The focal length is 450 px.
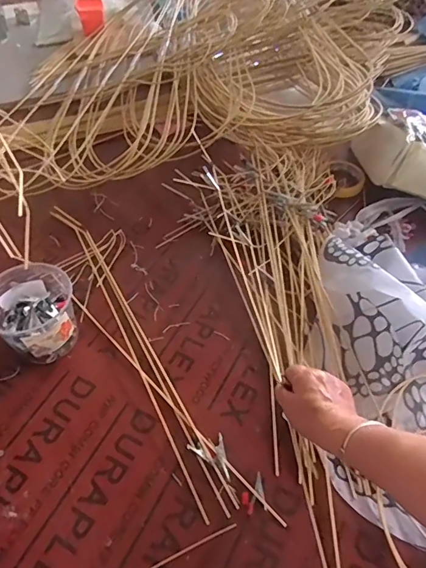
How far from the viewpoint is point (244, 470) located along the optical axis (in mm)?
553

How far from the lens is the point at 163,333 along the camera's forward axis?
2.228 ft

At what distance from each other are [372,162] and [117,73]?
59.3 cm

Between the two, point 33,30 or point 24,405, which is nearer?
point 24,405

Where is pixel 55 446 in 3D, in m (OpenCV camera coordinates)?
(-0.203, 0.210, 0.577)

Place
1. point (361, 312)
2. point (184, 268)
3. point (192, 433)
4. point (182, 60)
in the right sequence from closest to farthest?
point (192, 433)
point (361, 312)
point (184, 268)
point (182, 60)

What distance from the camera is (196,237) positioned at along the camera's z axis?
0.817 m

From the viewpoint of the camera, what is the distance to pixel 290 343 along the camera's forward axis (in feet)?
2.139

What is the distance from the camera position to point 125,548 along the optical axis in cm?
50.8

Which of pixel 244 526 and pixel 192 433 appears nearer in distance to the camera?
pixel 244 526

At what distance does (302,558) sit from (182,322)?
348mm

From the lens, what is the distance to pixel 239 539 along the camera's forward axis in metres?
0.510

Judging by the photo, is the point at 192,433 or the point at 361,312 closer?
the point at 192,433

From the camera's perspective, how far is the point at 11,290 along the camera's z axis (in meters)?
0.644

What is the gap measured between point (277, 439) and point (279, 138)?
52.2 cm

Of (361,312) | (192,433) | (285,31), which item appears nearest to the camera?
(192,433)

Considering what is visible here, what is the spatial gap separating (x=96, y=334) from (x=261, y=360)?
25.1 cm

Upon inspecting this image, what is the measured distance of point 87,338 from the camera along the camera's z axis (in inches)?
26.52

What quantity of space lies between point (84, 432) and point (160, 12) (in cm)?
111.3

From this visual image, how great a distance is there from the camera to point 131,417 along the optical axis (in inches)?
23.66

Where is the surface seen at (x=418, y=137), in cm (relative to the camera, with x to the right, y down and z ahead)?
(35.8, -25.7, 78.1)

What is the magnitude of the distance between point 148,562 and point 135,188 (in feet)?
2.294

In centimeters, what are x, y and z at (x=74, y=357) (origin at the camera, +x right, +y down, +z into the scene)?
(-20.3, 10.9, 65.7)
